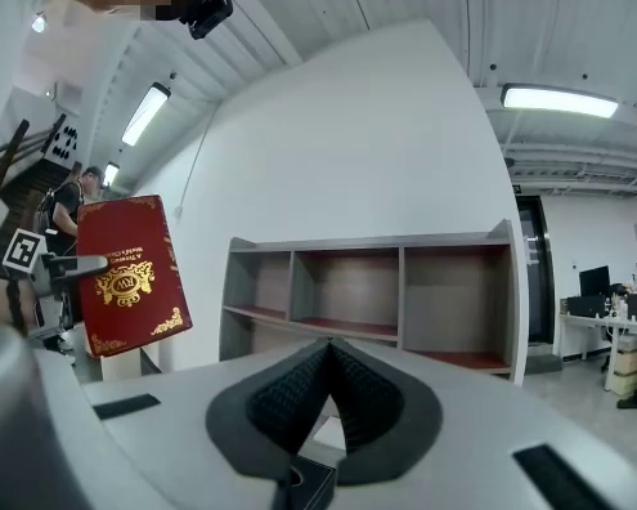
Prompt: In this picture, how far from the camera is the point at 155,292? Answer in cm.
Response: 27.0 centimeters

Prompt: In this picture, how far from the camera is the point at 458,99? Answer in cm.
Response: 50.7 centimeters

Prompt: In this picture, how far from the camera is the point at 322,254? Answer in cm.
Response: 59.2 centimeters

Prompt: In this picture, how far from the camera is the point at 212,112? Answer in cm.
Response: 160.6 centimeters

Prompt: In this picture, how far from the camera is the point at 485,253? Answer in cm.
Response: 39.2 centimeters

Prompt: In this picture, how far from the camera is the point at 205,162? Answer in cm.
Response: 133.7 centimeters

